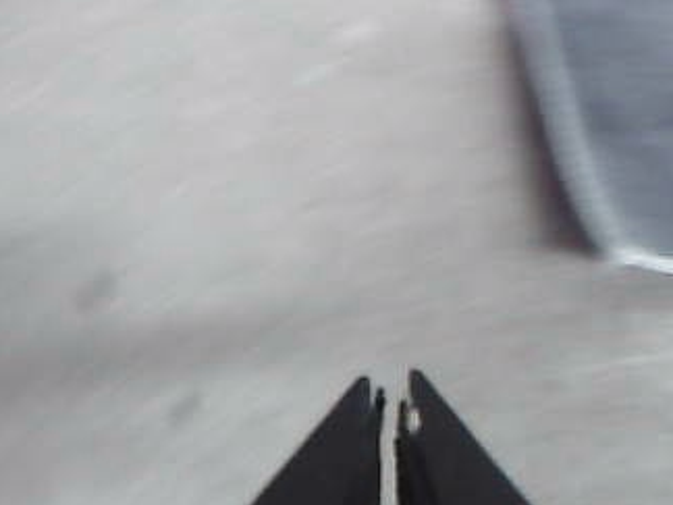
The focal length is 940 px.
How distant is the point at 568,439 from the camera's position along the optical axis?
0.29m

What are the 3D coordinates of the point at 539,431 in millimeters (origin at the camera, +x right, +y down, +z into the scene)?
(61, 54, 287)

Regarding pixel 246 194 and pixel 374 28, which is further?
pixel 374 28

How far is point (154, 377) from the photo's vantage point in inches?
10.08

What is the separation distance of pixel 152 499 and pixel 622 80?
0.21m

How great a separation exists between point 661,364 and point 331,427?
0.729ft

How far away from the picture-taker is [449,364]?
28.3 centimetres

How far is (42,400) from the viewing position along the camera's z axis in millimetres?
246

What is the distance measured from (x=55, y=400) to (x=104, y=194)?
0.06m

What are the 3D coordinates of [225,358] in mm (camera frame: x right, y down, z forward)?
(-30, 29, 263)

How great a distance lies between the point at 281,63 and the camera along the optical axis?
0.959 feet

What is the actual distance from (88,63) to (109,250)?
0.183 feet

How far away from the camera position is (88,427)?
248mm

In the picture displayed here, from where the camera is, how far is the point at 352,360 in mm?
274

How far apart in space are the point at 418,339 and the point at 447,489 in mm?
186

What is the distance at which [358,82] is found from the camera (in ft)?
0.98

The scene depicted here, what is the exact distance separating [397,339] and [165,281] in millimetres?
69

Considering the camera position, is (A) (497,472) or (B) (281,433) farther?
(B) (281,433)

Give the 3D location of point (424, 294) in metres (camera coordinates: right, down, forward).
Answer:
(0.027, 0.013, 0.287)

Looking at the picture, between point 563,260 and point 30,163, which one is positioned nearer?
point 30,163

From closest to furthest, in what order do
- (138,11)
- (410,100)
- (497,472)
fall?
(497,472) < (138,11) < (410,100)

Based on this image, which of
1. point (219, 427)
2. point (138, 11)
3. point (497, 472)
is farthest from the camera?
point (138, 11)

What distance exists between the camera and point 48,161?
26.2cm
